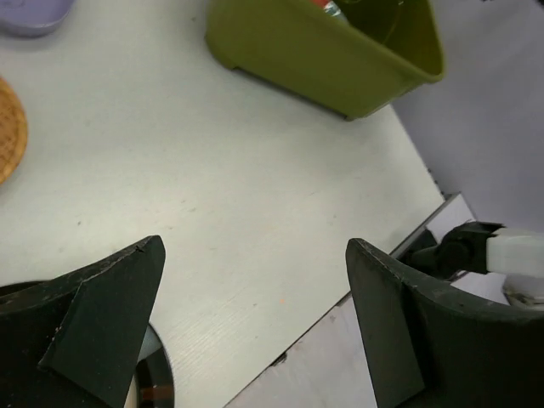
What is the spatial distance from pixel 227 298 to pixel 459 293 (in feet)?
1.11

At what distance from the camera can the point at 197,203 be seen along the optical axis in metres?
0.42

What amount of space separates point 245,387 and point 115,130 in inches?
13.08

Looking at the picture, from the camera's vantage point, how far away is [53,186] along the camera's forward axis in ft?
1.10

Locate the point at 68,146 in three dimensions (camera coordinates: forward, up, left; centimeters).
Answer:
(35.6, 6.5, 21.2)

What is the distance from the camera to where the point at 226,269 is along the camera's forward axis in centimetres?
40.9

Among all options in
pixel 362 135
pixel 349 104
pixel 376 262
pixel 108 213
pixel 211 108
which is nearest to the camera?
pixel 376 262

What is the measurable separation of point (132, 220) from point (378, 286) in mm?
319

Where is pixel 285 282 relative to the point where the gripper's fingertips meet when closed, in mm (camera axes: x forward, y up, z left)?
(298, -84, -32)

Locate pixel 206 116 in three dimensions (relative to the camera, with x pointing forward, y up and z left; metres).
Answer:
(0.464, 0.126, 0.083)

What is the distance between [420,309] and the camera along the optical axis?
7.7 centimetres

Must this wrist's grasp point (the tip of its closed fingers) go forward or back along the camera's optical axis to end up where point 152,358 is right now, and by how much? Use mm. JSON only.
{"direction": "forward", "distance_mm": 166}

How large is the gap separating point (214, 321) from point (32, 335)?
0.33 metres

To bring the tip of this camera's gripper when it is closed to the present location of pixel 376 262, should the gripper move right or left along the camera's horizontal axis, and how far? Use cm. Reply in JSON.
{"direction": "right", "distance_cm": 4.2}

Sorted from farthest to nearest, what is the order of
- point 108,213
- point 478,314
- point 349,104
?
point 349,104, point 108,213, point 478,314

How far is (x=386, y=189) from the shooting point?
2.076ft

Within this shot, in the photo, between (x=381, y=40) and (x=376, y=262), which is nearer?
(x=376, y=262)

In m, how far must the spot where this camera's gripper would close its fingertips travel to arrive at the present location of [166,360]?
0.23

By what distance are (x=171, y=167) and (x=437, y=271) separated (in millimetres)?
437

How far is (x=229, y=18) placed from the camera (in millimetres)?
440

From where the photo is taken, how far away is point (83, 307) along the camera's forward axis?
8.6 cm

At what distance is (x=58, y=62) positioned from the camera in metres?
0.38

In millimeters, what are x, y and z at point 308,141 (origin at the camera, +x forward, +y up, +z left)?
(560, 110, -73)

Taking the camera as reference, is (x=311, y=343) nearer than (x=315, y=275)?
Yes

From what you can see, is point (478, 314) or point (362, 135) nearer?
point (478, 314)

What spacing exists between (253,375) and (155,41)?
45.3cm

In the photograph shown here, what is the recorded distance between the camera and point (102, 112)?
1.270 ft
